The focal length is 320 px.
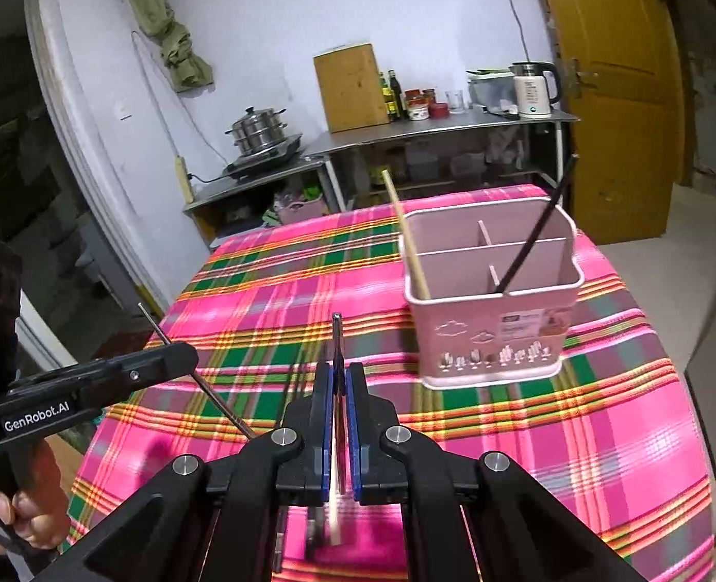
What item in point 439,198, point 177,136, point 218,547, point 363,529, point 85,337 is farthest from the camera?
point 85,337

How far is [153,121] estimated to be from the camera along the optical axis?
111.5 centimetres

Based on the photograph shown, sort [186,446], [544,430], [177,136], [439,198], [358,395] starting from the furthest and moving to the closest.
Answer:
[177,136]
[439,198]
[186,446]
[544,430]
[358,395]

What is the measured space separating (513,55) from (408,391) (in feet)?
5.745

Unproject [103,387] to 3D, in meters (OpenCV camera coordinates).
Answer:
(-0.108, 0.042, 0.099)

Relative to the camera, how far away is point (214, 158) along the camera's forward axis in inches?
62.19

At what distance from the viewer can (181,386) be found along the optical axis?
14.88 inches

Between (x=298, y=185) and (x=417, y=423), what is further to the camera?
(x=298, y=185)

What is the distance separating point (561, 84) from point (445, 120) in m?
0.568

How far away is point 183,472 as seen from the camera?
0.057m

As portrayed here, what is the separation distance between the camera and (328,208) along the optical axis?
1.372 m

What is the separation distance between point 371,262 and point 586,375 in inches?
13.64

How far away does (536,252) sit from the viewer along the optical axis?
0.240m

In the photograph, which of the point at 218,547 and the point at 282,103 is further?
the point at 282,103

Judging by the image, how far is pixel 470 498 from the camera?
0.204ft

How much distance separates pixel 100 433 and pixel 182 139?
1491 millimetres

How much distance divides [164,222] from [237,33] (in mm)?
1116

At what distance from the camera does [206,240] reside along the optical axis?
1511 millimetres

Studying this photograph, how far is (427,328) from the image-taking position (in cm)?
25.1

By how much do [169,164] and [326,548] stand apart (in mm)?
1591

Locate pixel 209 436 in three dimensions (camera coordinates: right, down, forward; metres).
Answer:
(-0.168, 0.167, 0.306)

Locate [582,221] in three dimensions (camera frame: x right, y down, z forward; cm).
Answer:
(116.5, -35.4, 130.7)

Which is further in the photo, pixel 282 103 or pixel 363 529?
pixel 282 103
